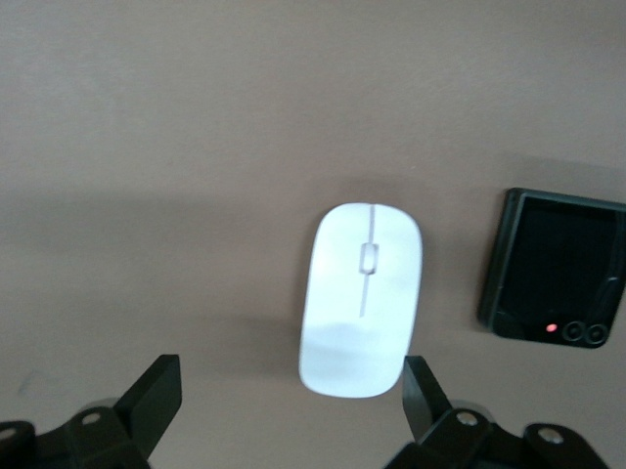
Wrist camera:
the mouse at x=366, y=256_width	5.5 centimetres
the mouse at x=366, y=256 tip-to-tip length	10.5 centimetres
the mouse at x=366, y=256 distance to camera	18.9 centimetres
